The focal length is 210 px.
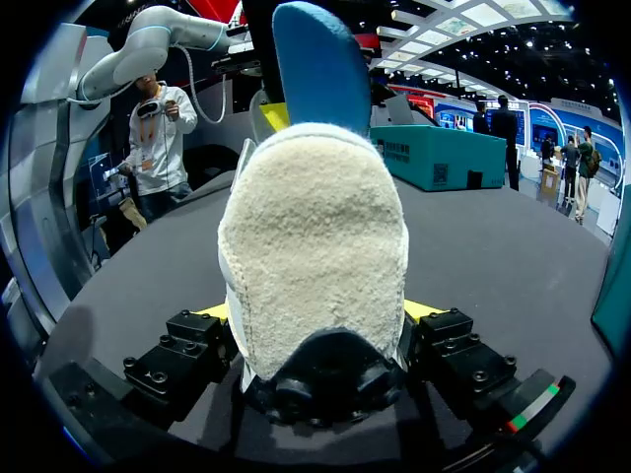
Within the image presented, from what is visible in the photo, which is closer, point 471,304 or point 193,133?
point 471,304

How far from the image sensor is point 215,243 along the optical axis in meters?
0.26

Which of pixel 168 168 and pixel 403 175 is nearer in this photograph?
pixel 403 175

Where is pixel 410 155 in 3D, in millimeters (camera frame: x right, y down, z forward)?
(210, -167, 435)

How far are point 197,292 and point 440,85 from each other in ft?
20.41

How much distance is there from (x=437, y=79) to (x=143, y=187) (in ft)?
20.37

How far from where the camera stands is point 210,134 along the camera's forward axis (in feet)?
7.22

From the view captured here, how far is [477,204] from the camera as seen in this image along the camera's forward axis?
12.63 inches

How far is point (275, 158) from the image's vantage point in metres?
0.06

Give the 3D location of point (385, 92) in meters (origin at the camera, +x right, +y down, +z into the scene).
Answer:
(0.867, -1.809, 2.291)

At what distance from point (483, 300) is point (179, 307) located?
267 millimetres

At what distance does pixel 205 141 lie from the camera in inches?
87.25

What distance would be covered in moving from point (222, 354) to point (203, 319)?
0.02m

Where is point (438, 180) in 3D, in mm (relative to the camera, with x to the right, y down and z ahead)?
(251, -98, 388)

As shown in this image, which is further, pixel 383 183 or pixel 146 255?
pixel 146 255

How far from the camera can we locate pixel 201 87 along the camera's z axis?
6.764ft

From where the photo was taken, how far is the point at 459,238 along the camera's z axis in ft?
0.73

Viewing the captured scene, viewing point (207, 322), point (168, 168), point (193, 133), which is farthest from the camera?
point (193, 133)

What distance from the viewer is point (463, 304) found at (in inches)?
5.18

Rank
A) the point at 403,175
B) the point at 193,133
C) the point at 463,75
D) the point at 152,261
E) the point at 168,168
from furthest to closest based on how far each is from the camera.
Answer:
the point at 463,75
the point at 193,133
the point at 168,168
the point at 403,175
the point at 152,261

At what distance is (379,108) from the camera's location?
7.831ft

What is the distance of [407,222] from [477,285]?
0.483 ft

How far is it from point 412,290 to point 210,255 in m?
0.23
